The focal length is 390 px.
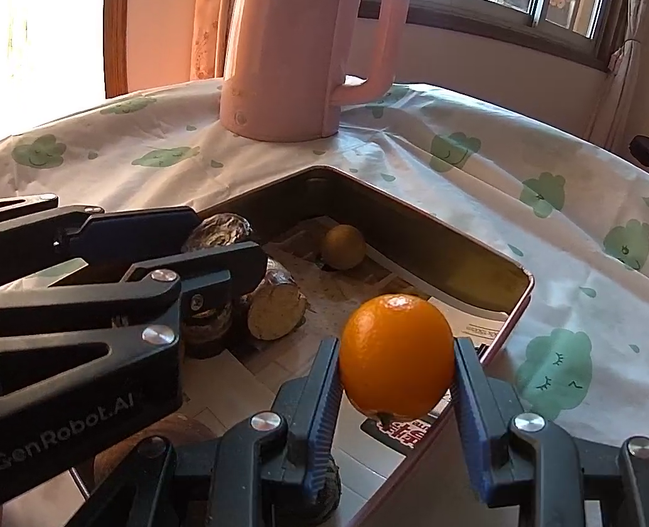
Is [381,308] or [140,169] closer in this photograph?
[381,308]

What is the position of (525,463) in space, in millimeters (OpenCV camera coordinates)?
(39, 42, 63)

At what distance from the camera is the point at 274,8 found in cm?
30.6

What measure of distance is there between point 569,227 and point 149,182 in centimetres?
35.2

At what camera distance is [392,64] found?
0.33 meters

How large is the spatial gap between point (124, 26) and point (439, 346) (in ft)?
3.57

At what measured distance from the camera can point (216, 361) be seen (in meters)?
0.18

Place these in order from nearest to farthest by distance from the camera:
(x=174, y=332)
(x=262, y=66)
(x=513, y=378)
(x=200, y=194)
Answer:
(x=174, y=332), (x=513, y=378), (x=200, y=194), (x=262, y=66)

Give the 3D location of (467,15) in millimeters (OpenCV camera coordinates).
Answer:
(493, -925, 1144)

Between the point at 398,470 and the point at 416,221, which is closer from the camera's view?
the point at 398,470

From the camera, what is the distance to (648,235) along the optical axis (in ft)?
0.81

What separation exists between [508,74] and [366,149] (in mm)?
1400

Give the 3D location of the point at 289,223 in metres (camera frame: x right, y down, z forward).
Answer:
(-0.023, -0.026, 0.250)

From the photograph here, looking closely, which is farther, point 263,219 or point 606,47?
point 606,47

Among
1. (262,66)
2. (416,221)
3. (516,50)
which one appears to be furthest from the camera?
(516,50)

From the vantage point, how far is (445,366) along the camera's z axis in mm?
100

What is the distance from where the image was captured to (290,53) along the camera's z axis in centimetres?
33.0

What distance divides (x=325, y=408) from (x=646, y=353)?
0.23 m

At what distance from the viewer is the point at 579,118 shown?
1.69 meters

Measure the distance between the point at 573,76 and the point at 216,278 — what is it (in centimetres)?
210.7

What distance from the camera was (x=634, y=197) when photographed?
10.20 inches

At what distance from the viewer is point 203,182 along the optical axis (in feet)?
0.99

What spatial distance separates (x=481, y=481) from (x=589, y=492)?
0.079 feet
